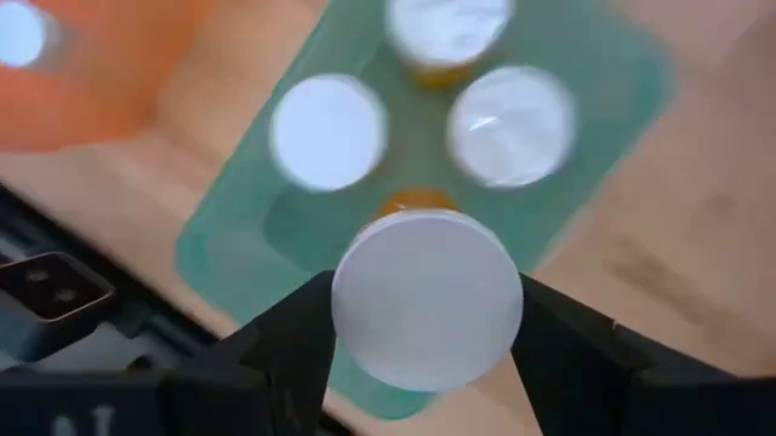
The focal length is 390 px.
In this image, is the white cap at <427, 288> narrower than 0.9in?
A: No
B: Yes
A: No
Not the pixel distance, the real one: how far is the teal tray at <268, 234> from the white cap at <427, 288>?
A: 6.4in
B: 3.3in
A: 6.4in
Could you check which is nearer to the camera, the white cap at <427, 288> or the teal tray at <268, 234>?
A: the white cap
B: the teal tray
A: the white cap
